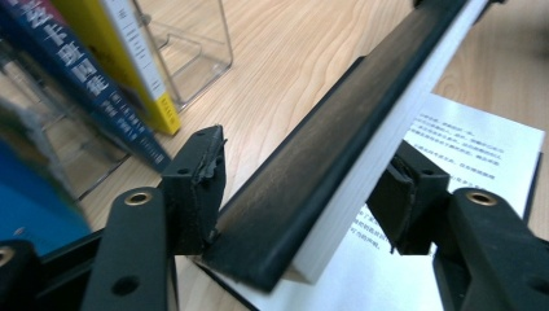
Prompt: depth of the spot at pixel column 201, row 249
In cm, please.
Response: Around 8.1 cm

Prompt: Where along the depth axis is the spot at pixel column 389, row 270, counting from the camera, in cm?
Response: Around 17.0 cm

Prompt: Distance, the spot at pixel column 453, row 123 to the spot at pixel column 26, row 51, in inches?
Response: Around 11.6 in

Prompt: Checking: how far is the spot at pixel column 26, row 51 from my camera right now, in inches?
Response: Around 5.5 in

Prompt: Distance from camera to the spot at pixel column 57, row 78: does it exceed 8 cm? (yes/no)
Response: Yes

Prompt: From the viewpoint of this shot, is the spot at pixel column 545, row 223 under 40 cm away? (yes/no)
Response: Yes

